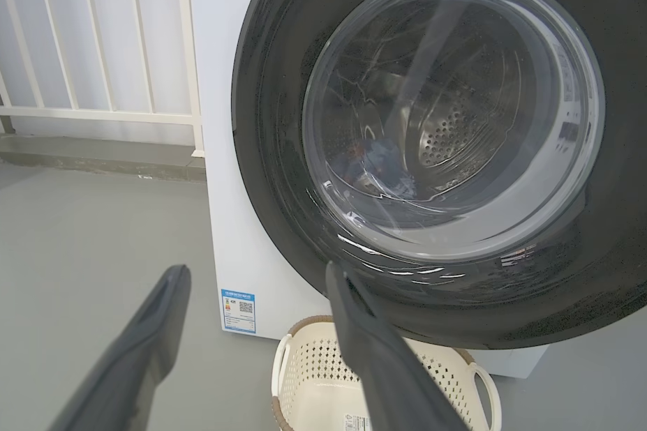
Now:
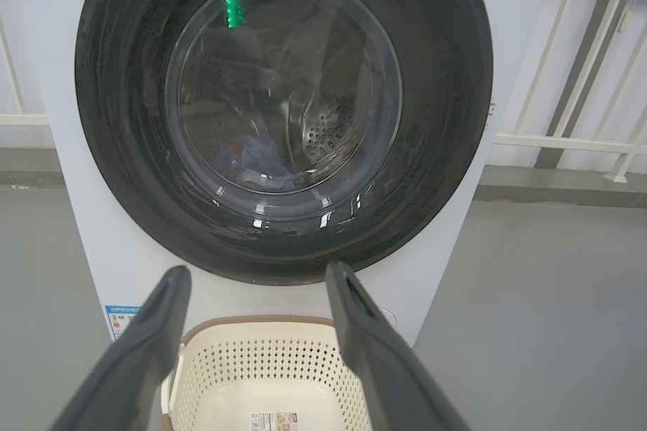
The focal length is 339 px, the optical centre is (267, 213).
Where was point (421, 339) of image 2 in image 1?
[536, 373]
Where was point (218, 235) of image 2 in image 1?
[335, 236]
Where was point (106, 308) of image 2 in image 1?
[221, 292]
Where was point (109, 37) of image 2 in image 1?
[262, 49]
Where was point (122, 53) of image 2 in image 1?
[270, 64]
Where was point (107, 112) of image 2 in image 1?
[252, 116]
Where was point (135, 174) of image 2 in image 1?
[266, 173]
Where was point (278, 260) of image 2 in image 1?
[392, 267]
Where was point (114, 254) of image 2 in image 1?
[235, 243]
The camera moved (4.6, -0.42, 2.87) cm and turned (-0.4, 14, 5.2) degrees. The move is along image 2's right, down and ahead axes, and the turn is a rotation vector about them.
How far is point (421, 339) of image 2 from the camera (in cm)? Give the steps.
In image 1: (536, 373)
Lens distortion: too large to triangulate
Depth by eye: about 67.2 cm
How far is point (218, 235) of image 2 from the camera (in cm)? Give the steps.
In image 1: (335, 236)
Lens distortion: small
Without the rotation = (335, 236) rotated by (0.4, -14, -5.2) degrees = (253, 231)
Shift in x = 253 - 218 = 35 px
Pixels from centre = 253 - 267 = -14 px
Depth = (focal length * move right - pixels from centre * move ahead) / shift = (339 * 4.6 - (-14) * 2.87) / 35 = (1559.4 - (-40.18)) / 35 = 1599.58 / 35 = 45.7 cm
